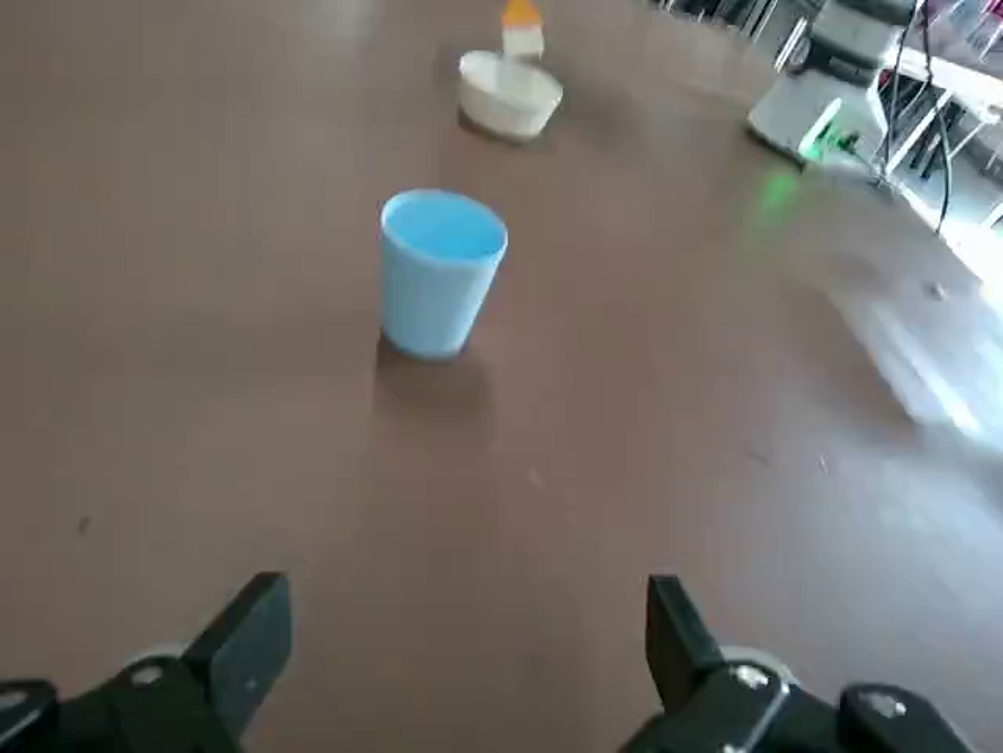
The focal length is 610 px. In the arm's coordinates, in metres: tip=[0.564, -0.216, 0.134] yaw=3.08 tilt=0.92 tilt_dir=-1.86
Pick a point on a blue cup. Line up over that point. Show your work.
Blue cup: pixel (444, 239)
Where the gripper would land: (396, 723)
Gap right in the picture ≈ -0.011 m, after correcting for the viewing angle (in raw pixels, the point is right of the landing spot)
Gap up in the picture ≈ 0.273 m
Picture right, in the arm's axes = (cos(yaw), sin(yaw)) = (cos(3.08), sin(3.08)) = (-0.998, 0.062)
Picture up, in the arm's axes = (-sin(yaw), cos(yaw)) = (-0.062, -0.998)
Move = gap right × picture right + gap up × picture up = -0.011 × (-0.998, 0.062) + 0.273 × (-0.062, -0.998) = (-0.006, -0.273) m
New position = tip + move = (0.564, -0.216) + (-0.006, -0.273) = (0.558, -0.489) m
Length of the move = √((-0.006)² + (-0.273)²) = 0.273 m
Lined up before the move (within 0.02 m)? 0.273 ≥ 0.02, so no
